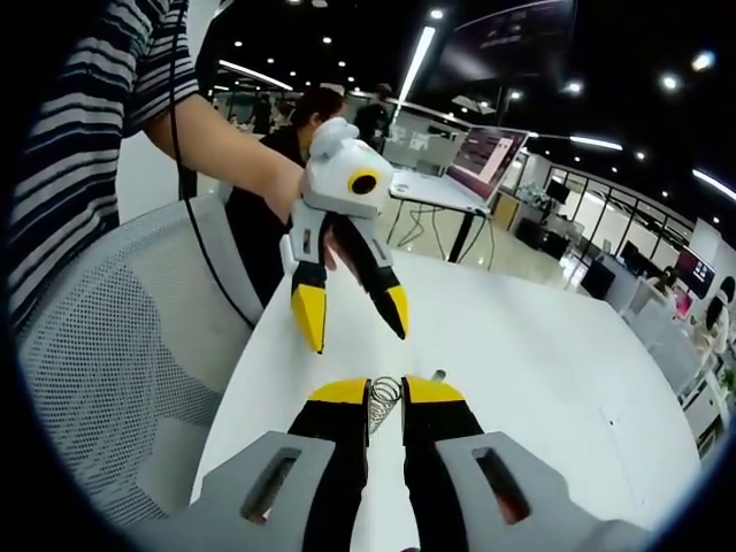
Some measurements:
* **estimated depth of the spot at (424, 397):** 0.085 m.
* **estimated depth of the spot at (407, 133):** 4.788 m.
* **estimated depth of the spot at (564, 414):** 0.244 m.
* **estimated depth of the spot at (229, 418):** 0.172 m.
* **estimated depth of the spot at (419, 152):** 4.921 m.
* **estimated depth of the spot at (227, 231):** 0.254 m.
